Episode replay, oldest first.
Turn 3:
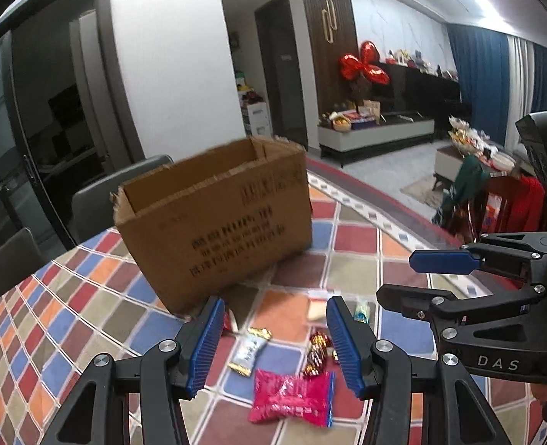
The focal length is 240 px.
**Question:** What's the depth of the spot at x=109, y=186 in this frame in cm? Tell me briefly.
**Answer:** It's about 56.4 centimetres away.

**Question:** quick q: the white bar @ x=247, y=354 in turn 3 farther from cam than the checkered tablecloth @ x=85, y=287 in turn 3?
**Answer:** Nope

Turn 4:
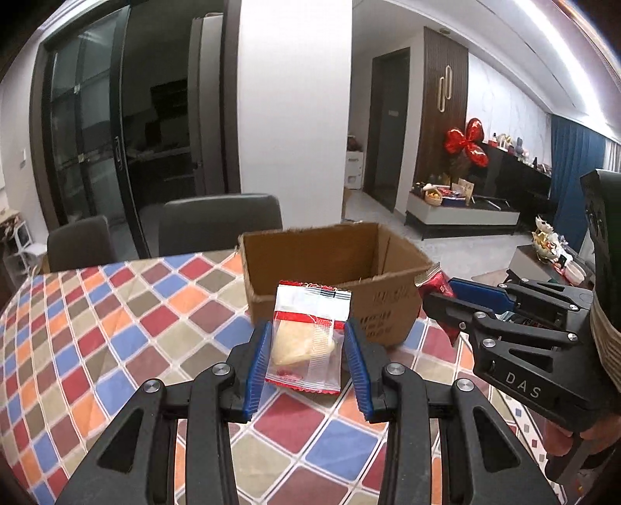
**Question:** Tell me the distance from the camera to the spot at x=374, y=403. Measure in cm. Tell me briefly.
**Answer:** 6.4 centimetres from the camera.

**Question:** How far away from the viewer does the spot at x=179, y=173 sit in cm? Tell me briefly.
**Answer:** The camera is 272.4 centimetres from the spot at x=179, y=173.

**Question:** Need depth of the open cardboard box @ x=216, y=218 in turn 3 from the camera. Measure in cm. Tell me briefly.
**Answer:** About 25.0 centimetres.

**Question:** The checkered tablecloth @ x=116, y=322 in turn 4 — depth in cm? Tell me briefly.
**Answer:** Looks like 35.5 centimetres.

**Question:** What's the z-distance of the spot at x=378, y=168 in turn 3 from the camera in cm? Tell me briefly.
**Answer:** It's 220.3 centimetres away.

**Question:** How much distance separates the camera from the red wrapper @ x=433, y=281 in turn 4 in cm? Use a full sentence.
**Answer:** The camera is 15.0 centimetres from the red wrapper @ x=433, y=281 in turn 4.

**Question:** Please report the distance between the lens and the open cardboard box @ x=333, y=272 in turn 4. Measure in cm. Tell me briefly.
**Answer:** Roughly 41.3 centimetres.

